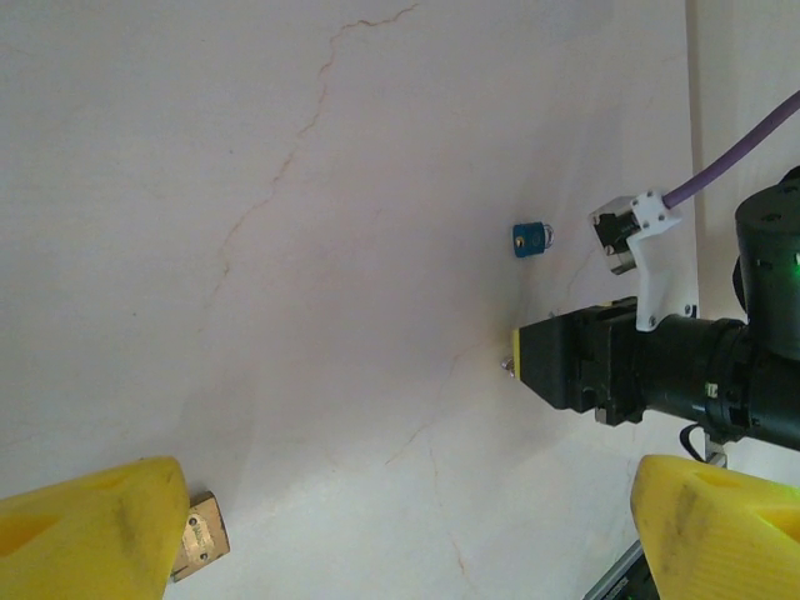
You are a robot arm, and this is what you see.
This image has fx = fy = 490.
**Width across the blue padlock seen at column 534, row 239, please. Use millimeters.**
24 millimeters

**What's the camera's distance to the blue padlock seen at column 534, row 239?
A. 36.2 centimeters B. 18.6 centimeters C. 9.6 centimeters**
A

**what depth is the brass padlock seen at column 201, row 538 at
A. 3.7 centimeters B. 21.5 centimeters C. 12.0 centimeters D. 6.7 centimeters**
B

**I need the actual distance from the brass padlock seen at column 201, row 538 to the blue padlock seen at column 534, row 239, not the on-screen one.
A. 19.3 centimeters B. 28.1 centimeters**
B

